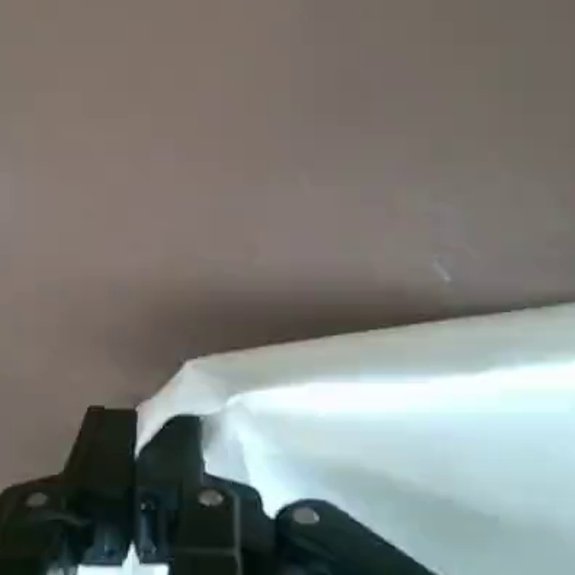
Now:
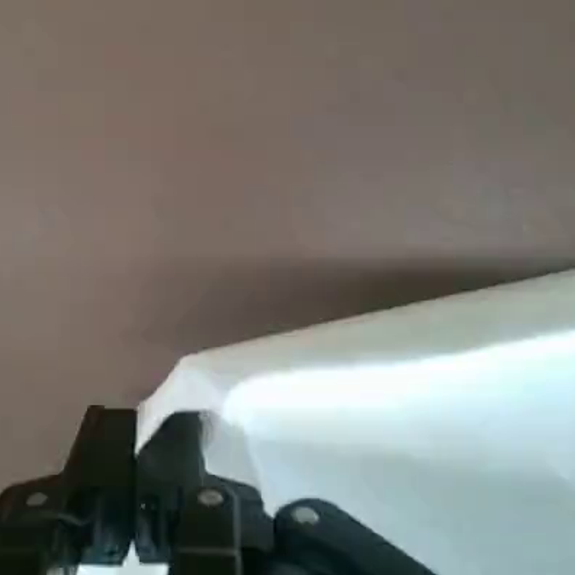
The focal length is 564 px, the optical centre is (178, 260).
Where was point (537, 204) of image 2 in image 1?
[336, 189]
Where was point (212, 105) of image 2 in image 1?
[92, 72]
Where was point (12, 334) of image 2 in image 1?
out of view
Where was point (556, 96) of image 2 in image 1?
[361, 103]
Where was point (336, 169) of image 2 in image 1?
[186, 141]
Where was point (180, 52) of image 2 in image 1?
[72, 21]
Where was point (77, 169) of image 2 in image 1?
out of view
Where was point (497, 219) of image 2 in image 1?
[304, 198]
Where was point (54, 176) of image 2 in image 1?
out of view
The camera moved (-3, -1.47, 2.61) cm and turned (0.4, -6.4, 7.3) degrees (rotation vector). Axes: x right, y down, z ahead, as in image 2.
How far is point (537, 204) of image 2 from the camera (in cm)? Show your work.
In image 1: (336, 189)
Lens distortion: small
With the camera's turn undone = (336, 189) rotated by (-0.4, 6.4, -7.3) degrees = (395, 166)
Parallax in x = 395 - 537 = -142 px
Pixels from centre = 395 - 178 = 217 px
Depth = (focal length * move right - pixels from centre * move ahead) / parallax = (564 * (-3) - 217 * 2.61) / (-142) = (-1692 - 566.37) / (-142) = -2258.37 / (-142) = 15.9 cm
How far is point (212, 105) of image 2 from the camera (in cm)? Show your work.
In image 1: (92, 72)
Lens distortion: small
With the camera's turn undone = (92, 72) rotated by (-0.4, 6.4, -7.3) degrees = (133, 87)
Parallax in x = 133 - 212 = -79 px
Pixels from centre = 133 - 178 = -45 px
Depth = (focal length * move right - pixels from centre * move ahead) / parallax = (564 * (-3) - (-45) * 2.61) / (-79) = (-1692 - (-117.45)) / (-79) = -1574.55 / (-79) = 19.9 cm
